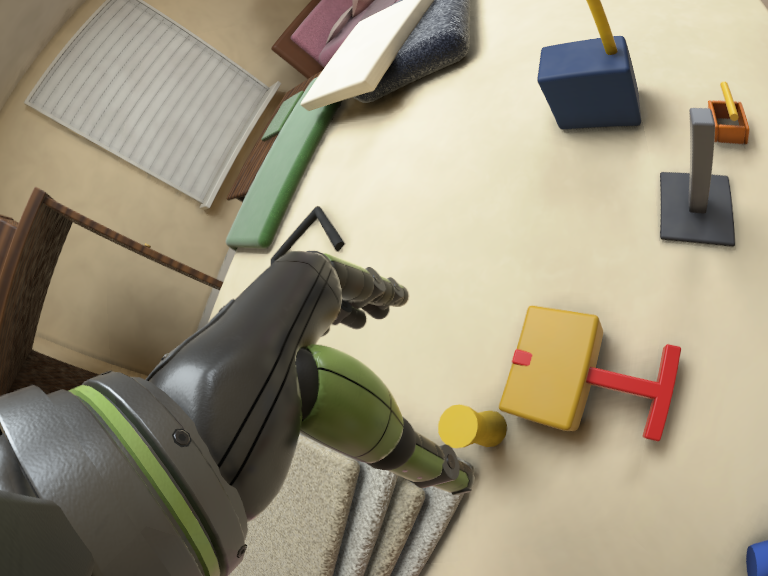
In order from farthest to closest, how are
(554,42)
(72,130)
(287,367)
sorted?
(72,130), (554,42), (287,367)

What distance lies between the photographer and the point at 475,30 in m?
0.81

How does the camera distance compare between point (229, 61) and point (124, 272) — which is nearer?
point (124, 272)

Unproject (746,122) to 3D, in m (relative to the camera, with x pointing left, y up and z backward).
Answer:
(-0.507, 0.231, -0.263)

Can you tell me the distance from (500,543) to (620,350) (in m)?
0.28

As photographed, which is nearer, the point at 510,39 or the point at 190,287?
the point at 510,39

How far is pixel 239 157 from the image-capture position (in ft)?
9.91

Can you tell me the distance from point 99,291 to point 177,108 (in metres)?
1.70

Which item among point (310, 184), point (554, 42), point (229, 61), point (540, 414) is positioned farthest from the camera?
point (229, 61)

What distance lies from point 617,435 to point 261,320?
0.41 meters

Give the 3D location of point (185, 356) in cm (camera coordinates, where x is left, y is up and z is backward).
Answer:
(4.9, -1.7, -7.6)

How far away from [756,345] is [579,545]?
31.0 cm

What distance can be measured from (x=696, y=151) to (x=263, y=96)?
362.5cm

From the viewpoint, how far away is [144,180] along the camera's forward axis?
2419 millimetres

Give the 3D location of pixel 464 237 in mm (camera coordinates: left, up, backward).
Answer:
(-135, 85, -576)

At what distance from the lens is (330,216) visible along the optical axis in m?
0.87

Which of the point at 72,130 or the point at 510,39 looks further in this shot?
the point at 72,130

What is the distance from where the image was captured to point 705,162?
24.9cm

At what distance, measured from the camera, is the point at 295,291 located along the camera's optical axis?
0.11 metres

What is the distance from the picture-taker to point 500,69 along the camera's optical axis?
675 millimetres

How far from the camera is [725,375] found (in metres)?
0.25

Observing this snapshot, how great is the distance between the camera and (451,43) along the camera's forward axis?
71.9 centimetres

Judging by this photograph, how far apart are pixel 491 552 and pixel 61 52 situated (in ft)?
12.36
